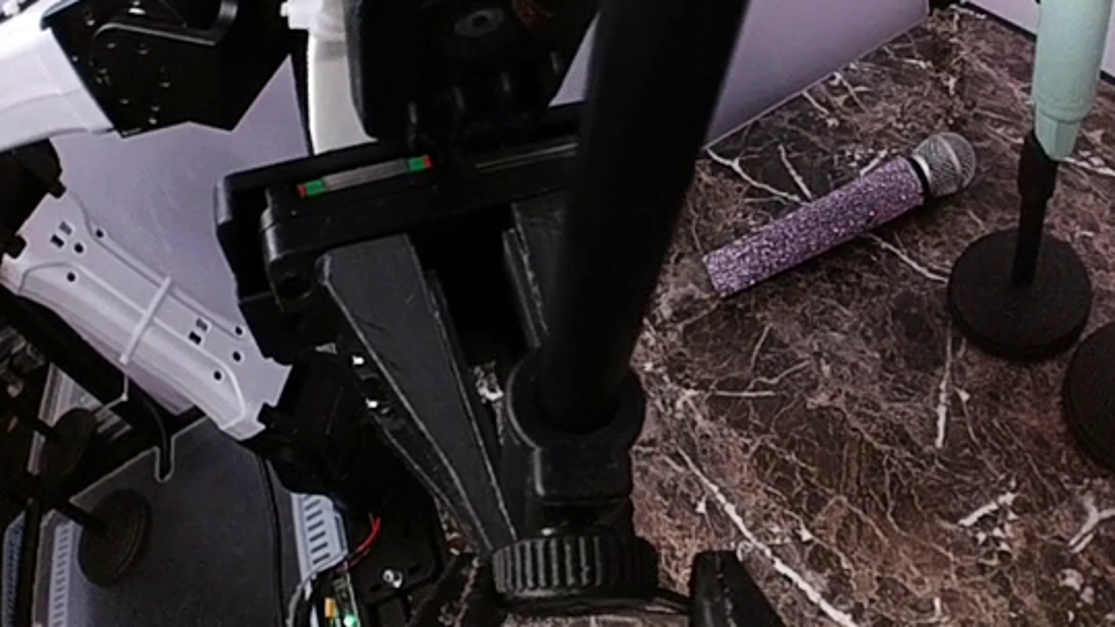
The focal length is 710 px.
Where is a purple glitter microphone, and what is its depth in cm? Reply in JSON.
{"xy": [894, 189], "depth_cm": 51.3}
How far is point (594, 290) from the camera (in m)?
0.07
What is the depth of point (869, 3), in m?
0.72
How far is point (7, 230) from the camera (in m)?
0.30
